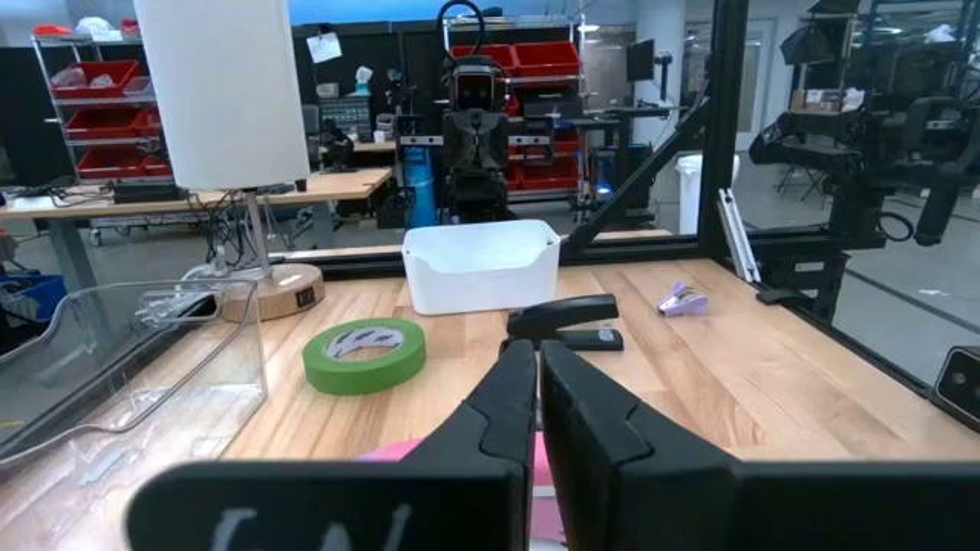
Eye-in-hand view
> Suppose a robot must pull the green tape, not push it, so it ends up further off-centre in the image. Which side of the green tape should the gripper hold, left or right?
Left
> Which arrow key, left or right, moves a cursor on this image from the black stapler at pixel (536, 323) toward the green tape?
Left
